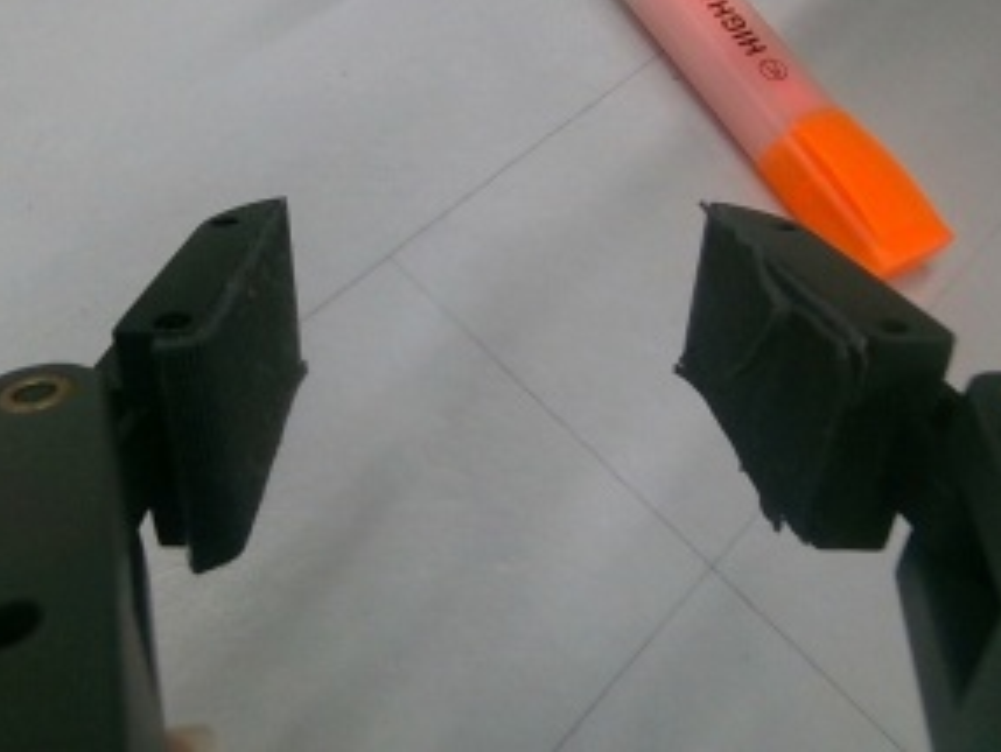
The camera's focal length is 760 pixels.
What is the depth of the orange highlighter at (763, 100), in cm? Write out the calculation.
True span ≈ 2.2 cm
Endpoints: (730, 131), (800, 67)
Span in pixels = √((800 - 730)² + (131 - 67)²) = 95 px
Depth = focal length × true span / span in pixels = 760 × 2.2 / 95 = 17.6 cm
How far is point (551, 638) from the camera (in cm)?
13.6
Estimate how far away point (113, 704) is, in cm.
4.9
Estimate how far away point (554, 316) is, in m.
0.166
